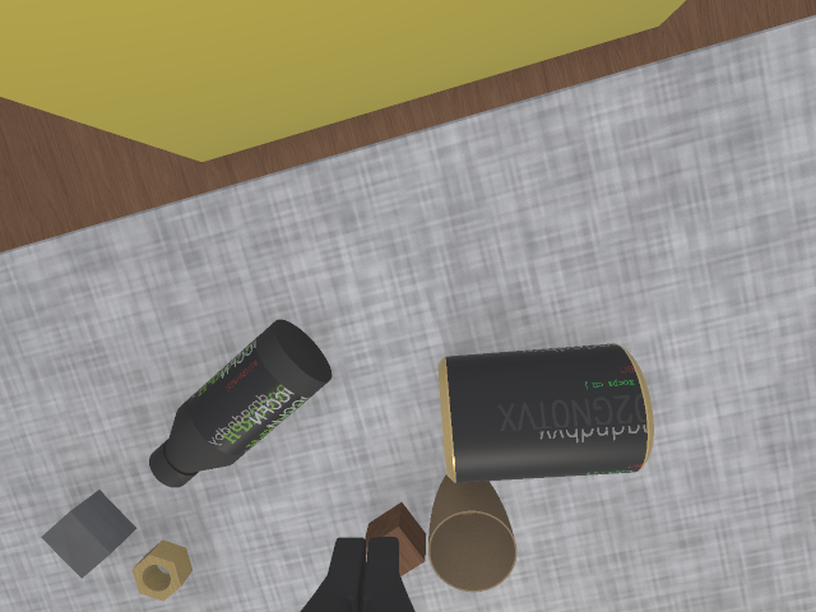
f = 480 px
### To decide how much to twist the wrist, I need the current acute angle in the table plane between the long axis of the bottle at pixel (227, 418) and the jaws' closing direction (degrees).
41°

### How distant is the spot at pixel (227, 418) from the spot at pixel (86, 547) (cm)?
15 cm

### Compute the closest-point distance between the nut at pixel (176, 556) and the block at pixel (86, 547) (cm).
2 cm

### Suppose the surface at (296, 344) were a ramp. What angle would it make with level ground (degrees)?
90°

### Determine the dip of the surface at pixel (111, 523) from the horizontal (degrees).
90°

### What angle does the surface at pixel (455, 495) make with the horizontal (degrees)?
87°

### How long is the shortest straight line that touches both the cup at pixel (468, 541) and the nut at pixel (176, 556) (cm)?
19 cm

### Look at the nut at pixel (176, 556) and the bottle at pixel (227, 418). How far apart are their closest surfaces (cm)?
7 cm

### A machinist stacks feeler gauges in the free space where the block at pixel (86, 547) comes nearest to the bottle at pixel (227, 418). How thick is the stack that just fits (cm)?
7 cm

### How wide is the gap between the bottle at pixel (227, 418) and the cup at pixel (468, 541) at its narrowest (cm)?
10 cm

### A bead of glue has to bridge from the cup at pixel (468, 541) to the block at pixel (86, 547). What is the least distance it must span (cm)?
22 cm

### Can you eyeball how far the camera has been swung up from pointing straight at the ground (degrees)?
9°

